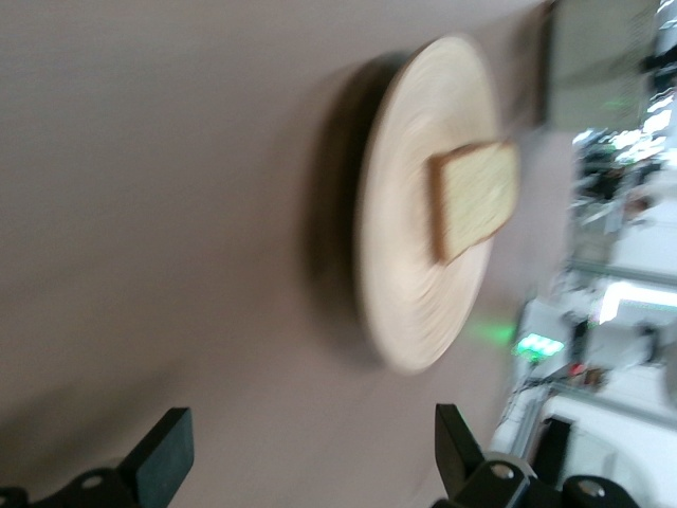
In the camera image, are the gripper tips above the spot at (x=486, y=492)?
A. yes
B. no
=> A
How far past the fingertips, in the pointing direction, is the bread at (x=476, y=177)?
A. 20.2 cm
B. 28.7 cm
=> B
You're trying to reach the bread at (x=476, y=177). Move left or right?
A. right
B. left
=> A
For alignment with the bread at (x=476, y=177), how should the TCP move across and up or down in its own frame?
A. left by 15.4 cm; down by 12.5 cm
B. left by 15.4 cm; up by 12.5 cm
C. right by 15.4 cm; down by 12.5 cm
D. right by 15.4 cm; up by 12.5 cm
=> D
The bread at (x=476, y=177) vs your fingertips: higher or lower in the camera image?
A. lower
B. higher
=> B
